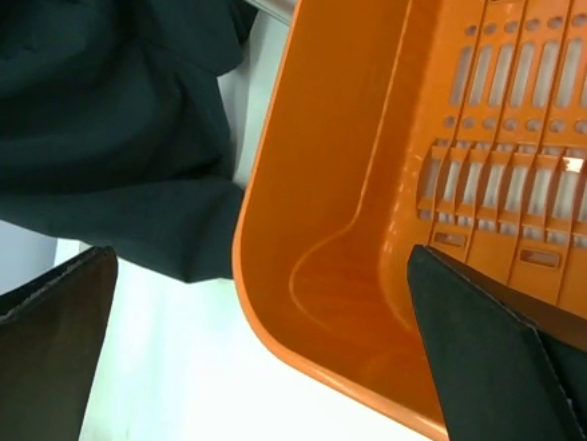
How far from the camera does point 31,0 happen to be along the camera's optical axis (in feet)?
1.438

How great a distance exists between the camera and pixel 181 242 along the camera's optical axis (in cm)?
52.8

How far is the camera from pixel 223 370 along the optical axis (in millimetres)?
560

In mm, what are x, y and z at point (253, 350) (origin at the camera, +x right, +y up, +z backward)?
(-41, -131, -536)

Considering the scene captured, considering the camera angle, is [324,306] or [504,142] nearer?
[324,306]

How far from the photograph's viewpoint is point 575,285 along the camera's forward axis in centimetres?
33.7

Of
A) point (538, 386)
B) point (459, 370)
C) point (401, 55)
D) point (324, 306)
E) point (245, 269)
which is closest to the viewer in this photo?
point (538, 386)

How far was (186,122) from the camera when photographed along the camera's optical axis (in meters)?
0.567

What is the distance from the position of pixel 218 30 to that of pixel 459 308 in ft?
1.693

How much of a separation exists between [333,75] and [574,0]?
0.177m

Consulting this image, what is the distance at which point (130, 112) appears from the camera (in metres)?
0.513

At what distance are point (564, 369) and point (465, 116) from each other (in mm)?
363

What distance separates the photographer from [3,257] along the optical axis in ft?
2.839

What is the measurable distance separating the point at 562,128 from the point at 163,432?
1.683ft

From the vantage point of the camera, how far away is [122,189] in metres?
0.507

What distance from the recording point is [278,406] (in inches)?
19.70

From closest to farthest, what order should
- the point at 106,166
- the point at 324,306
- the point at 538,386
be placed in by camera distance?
the point at 538,386, the point at 324,306, the point at 106,166

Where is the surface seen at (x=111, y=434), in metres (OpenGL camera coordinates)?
(-0.234, -0.276, -0.675)

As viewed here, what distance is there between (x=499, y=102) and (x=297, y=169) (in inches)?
6.52

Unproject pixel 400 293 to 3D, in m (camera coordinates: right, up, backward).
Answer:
(0.082, -0.056, -0.413)

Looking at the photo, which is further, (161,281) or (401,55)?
(161,281)

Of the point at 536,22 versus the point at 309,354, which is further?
the point at 536,22

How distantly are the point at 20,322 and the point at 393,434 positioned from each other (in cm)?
38.1
